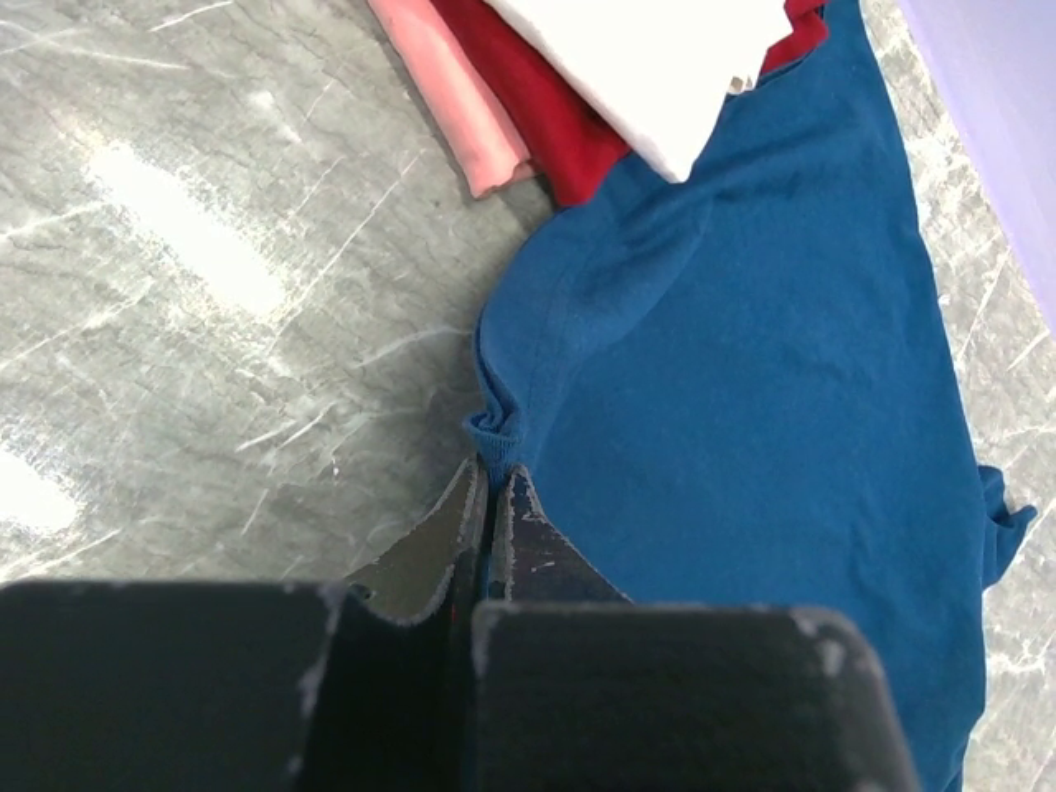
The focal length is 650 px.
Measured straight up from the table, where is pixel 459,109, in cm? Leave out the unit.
2.3

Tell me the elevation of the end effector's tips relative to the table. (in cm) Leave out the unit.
13.8

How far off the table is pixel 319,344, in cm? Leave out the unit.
0.0

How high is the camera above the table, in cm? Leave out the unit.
27.1

